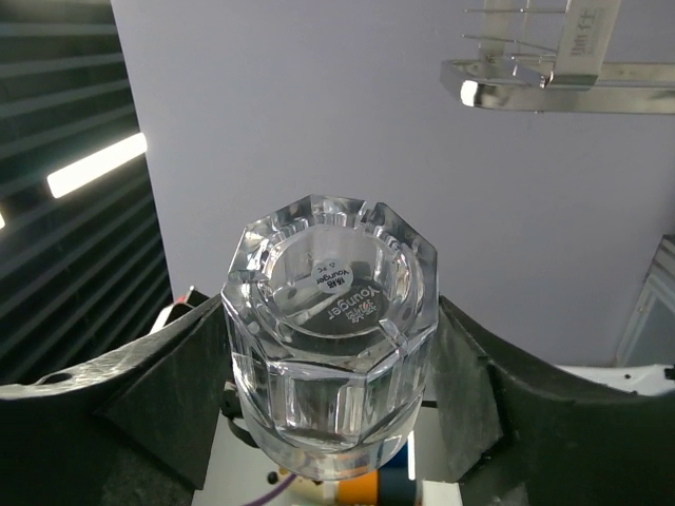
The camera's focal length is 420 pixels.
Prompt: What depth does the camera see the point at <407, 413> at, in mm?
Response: Maybe 128mm.

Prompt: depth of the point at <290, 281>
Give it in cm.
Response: 12.6cm, roughly.

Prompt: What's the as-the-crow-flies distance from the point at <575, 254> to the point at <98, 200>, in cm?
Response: About 243.6cm.

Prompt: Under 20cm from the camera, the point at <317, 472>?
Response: Yep.

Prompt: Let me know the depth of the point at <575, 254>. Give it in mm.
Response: Looks like 707mm.

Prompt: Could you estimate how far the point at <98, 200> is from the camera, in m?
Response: About 2.329m from the camera.

